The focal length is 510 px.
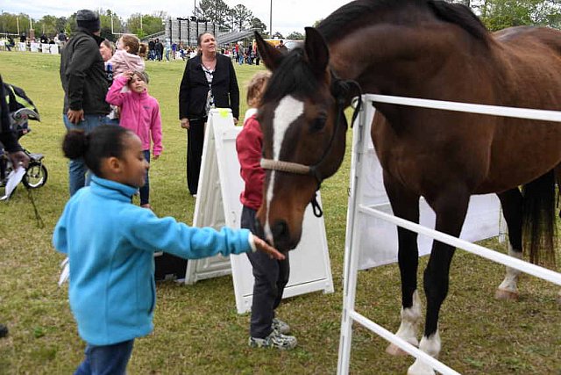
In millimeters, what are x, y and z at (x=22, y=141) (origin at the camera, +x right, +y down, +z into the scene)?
(-4852, -857, 9633)

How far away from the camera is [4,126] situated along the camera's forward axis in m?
3.29

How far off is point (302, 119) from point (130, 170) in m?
0.69

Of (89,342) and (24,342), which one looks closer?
(89,342)

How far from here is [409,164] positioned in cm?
273

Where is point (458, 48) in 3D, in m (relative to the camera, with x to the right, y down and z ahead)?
(0.94, -0.73, 2.69)

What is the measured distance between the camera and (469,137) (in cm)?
264

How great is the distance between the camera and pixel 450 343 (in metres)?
3.46

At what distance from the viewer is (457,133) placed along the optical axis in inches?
103

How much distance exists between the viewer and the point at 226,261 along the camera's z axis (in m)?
4.31

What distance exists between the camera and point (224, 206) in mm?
3721

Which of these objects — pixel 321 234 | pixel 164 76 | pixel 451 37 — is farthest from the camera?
pixel 164 76

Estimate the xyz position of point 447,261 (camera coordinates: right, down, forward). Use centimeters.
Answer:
(92, 41, 282)

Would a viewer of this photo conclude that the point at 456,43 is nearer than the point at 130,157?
No

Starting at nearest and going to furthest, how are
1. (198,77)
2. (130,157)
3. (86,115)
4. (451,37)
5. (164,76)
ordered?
(130,157)
(451,37)
(86,115)
(198,77)
(164,76)

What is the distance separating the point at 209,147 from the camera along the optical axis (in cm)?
397

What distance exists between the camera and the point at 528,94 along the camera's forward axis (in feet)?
10.2

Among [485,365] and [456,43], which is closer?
[456,43]

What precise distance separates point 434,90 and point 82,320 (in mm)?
1968

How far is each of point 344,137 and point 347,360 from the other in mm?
1261

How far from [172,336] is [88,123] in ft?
8.39

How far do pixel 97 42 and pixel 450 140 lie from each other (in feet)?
12.7

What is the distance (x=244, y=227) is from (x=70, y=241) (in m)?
1.25
